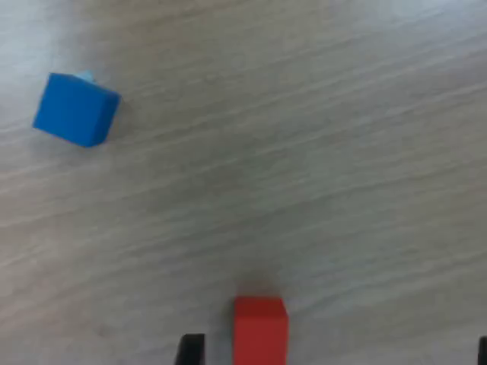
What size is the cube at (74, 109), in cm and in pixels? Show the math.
Physical span: about 3.2 cm
Edge pixels: (43, 97), (111, 123)
Span in the image = sqrt((111 - 43)^2 + (123 - 97)^2) = 73 px
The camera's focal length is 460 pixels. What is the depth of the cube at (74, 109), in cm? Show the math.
Distance = focal length * physical span / span in the image = 460 * 3.2 / 73 = 20.2 cm
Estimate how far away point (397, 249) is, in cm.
24.7
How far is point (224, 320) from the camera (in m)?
0.247
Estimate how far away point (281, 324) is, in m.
0.219
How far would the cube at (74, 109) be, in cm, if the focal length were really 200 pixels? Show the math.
Distance = focal length * physical span / span in the image = 200 * 3.2 / 73 = 8.8 cm
